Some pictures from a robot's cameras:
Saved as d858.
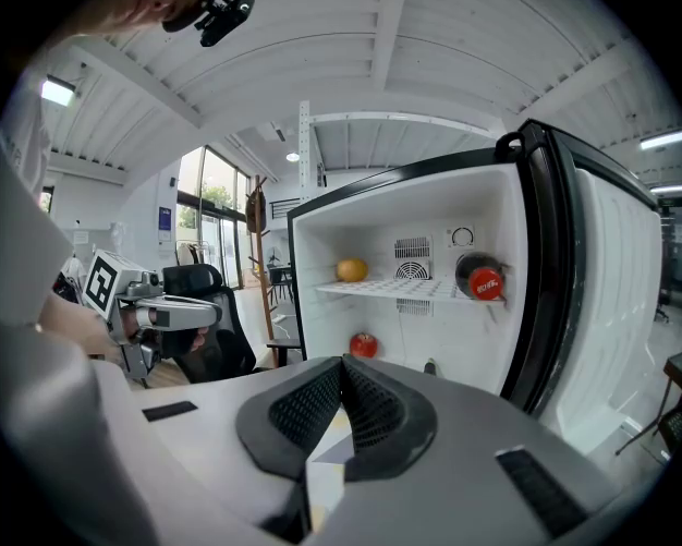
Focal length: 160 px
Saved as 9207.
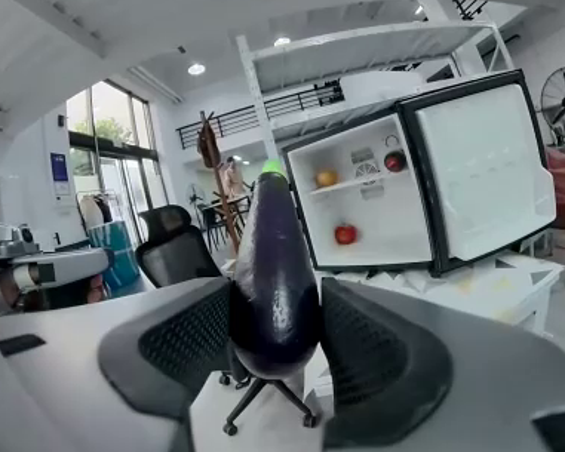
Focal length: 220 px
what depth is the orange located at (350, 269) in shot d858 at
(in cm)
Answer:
Approximately 38.6 centimetres.
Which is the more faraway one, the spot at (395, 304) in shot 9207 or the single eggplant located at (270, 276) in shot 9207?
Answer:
The single eggplant located at (270, 276) in shot 9207.
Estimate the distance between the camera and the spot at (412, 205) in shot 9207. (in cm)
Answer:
Approximately 74.8 centimetres.
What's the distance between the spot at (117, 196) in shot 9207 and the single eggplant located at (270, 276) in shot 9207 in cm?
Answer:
Approximately 512.7 centimetres.
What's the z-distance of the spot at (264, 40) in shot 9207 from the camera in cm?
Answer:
Approximately 353.0 centimetres.
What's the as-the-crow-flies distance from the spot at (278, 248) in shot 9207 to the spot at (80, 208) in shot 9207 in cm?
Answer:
Approximately 410.5 centimetres.
